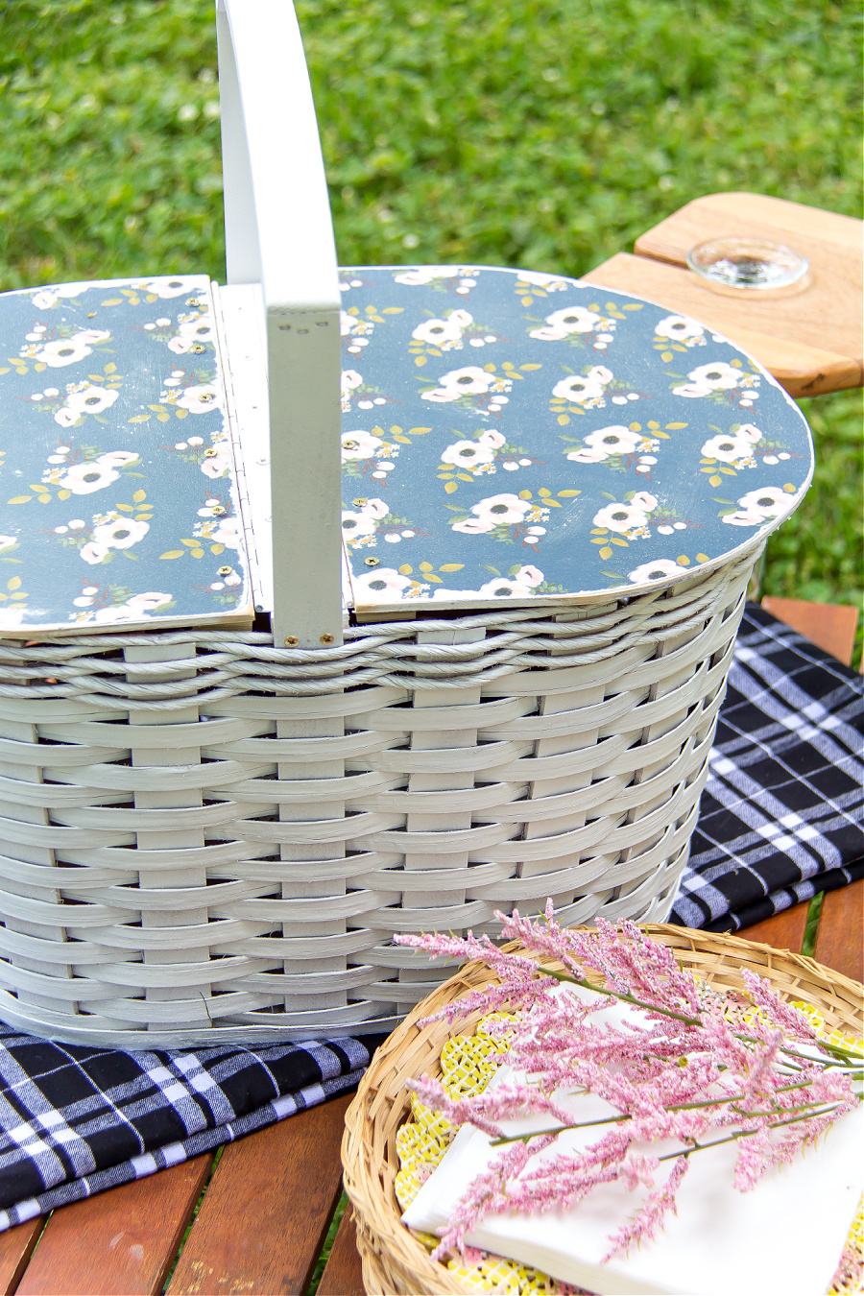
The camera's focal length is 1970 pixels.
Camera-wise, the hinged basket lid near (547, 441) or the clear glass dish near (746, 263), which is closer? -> The closer one is the hinged basket lid.
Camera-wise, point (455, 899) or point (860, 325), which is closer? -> The closer one is point (455, 899).
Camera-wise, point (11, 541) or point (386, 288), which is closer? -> The closer one is point (11, 541).
